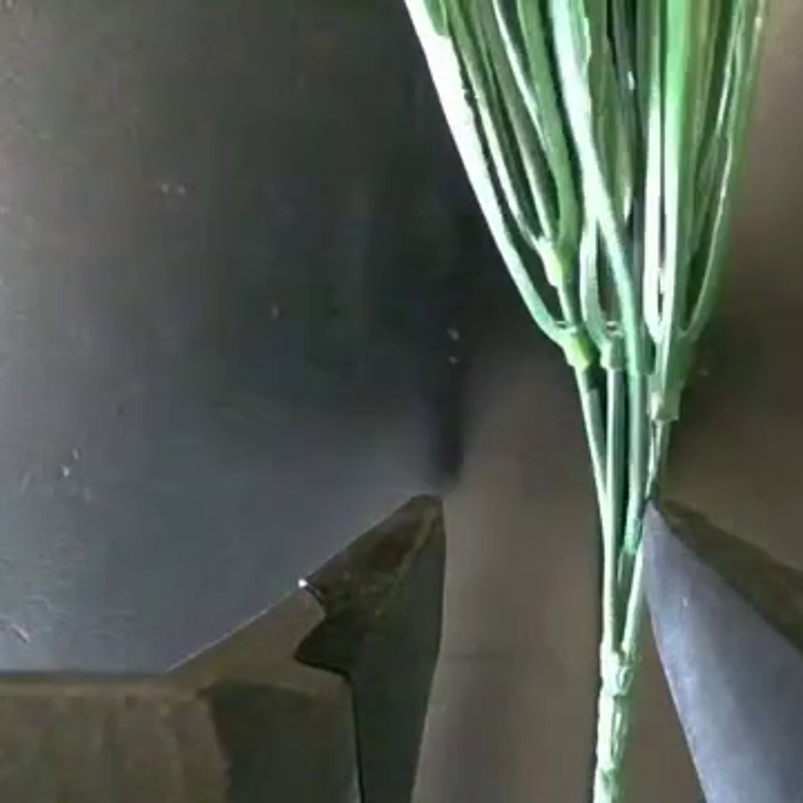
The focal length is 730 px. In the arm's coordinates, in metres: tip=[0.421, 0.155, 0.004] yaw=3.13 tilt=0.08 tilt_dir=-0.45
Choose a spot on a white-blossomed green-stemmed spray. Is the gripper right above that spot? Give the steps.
White-blossomed green-stemmed spray: pixel (594, 88)
Spot straight below the gripper: (552, 509)
Gap right in the image ≈ 0.003 m
Gap up in the image ≈ 0.061 m
Image right, in the arm's axes = (cos(yaw), sin(yaw)) = (cos(3.13), sin(3.13)) = (-1.000, 0.012)
Image up, in the arm's axes = (-sin(yaw), cos(yaw)) = (-0.012, -1.000)
Move = gap right × image right + gap up × image up = 0.003 × (-1.000, 0.012) + 0.061 × (-0.012, -1.000) = (-0.004, -0.061) m
Goal = tip + move = (0.421, 0.155) + (-0.004, -0.061) = (0.417, 0.094) m
Length of the move = √((-0.004)² + (-0.061)²) = 0.061 m
Lined up (within 0.02 m)? 0.061 ≥ 0.02, so no
